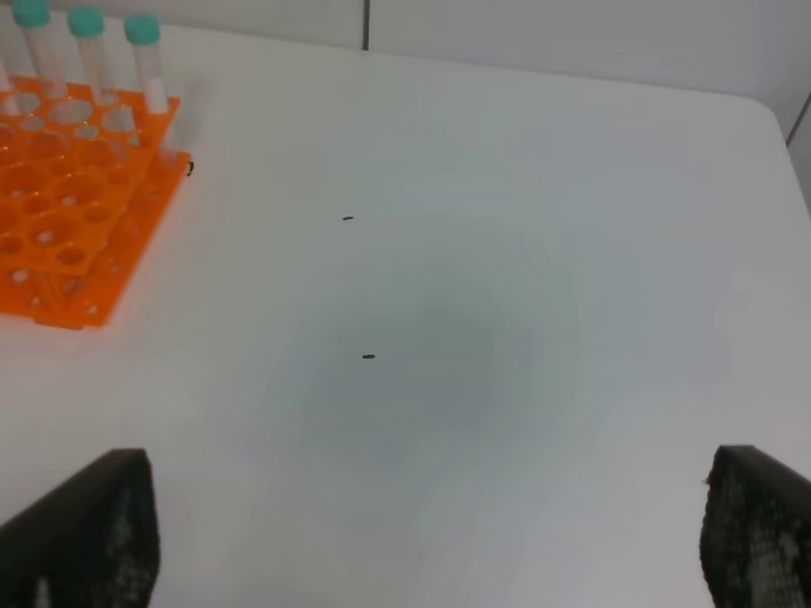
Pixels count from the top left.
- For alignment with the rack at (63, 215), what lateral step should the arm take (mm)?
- Left: 191 millimetres.
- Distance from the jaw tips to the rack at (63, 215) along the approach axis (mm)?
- ~343 millimetres.
